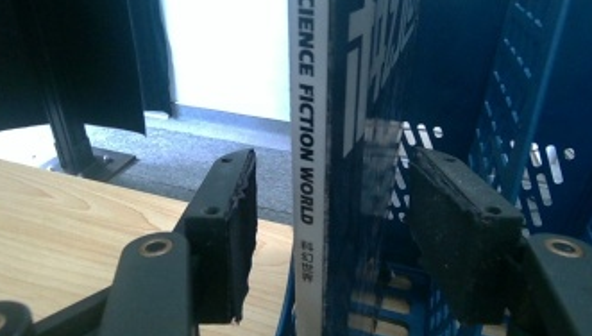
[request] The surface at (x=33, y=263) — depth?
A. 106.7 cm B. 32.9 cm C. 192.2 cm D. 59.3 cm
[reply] B. 32.9 cm
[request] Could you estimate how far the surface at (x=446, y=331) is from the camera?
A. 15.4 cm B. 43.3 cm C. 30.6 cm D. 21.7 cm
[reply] D. 21.7 cm
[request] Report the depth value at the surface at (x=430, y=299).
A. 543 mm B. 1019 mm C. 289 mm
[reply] C. 289 mm
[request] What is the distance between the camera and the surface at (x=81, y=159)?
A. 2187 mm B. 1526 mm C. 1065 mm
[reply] B. 1526 mm
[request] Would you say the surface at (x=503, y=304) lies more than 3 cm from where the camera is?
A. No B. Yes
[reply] B. Yes
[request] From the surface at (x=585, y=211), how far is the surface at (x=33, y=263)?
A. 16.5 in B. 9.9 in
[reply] A. 16.5 in
